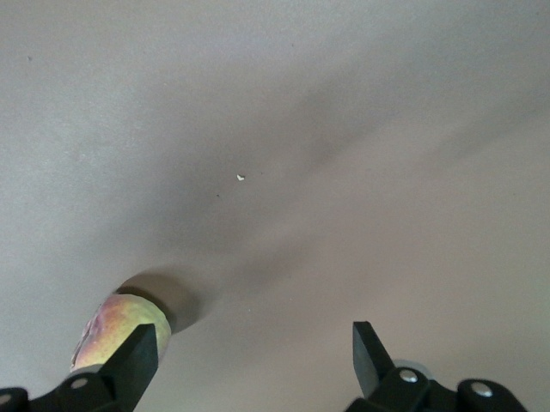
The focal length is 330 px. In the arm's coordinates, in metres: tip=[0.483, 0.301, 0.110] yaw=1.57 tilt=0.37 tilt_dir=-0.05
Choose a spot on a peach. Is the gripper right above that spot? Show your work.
Peach: pixel (106, 331)
Going straight down, the gripper lands at: (264, 214)
Offset right in the picture: about -0.120 m
Offset up in the picture: about -0.071 m
Picture right, in the arm's axes = (cos(yaw), sin(yaw)) = (cos(1.57), sin(1.57)) = (0.001, 1.000)
Picture up, in the arm's axes = (-sin(yaw), cos(yaw)) = (-1.000, 0.001)
Move = offset right * picture right + offset up * picture up = -0.120 * (0.001, 1.000) + (-0.071) * (-1.000, 0.001) = (0.071, -0.120) m
Goal = tip + move = (0.483, 0.301) + (0.071, -0.120) = (0.554, 0.181) m
Length of the move = sqrt(0.071^2 + (-0.120)^2) = 0.139 m
Lined up (within 0.02 m)? 0.139 >= 0.02, so no
